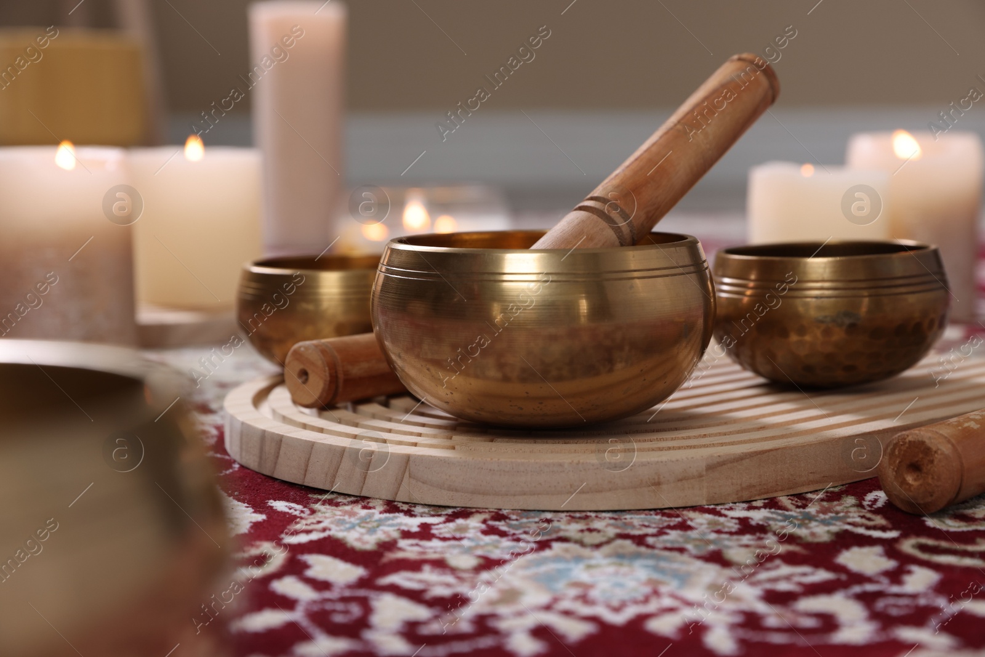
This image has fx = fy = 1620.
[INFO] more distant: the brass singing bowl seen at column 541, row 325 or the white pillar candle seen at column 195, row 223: the white pillar candle
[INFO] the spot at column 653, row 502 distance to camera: 55 centimeters
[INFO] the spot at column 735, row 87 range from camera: 63 centimeters
